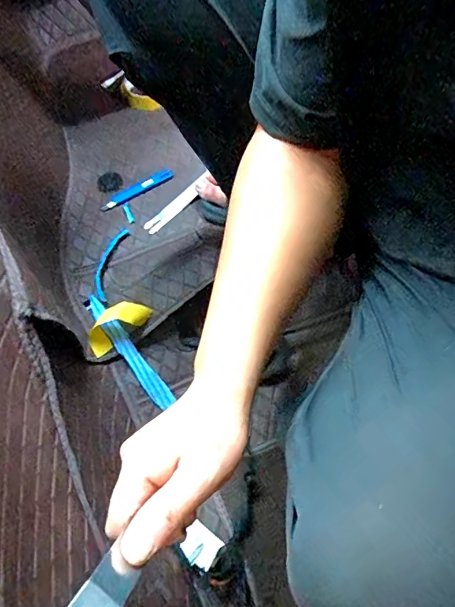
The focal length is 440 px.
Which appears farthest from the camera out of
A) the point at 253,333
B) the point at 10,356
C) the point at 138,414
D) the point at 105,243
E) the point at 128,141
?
the point at 128,141

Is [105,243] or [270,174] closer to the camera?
[270,174]

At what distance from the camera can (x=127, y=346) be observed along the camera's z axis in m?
0.621

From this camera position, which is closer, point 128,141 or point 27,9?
point 27,9

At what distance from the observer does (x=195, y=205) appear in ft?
2.469

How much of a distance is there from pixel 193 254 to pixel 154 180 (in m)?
0.190

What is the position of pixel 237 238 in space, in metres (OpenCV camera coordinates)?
(0.009, -0.056, 0.378)

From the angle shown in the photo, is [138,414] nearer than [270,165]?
No

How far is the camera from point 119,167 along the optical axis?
793mm

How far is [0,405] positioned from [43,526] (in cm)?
10.1

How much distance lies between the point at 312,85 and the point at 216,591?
54.9 centimetres

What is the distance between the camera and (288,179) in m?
0.355

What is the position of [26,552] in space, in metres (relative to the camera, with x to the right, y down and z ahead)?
(-0.142, 0.175, 0.307)

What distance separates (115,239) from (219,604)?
0.521 metres

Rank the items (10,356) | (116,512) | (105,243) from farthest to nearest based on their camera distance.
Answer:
(105,243)
(10,356)
(116,512)

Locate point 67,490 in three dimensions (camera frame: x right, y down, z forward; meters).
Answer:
(-0.145, 0.169, 0.396)

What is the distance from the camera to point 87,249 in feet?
2.248

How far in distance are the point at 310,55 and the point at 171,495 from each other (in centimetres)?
30.4

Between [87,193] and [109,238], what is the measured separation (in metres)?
0.113

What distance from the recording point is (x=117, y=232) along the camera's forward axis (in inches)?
27.96

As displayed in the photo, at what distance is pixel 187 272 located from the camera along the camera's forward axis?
638mm

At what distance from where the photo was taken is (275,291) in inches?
13.91

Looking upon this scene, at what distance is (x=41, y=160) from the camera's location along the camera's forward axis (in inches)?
28.86
